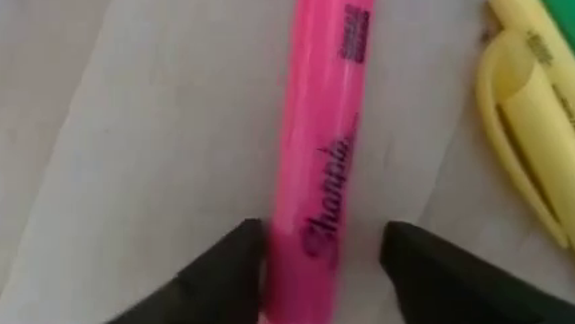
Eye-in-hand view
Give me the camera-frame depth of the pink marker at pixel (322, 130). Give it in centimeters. 8.5
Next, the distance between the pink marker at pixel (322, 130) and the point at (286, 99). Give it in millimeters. 11
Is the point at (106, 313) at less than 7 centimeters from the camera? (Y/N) N
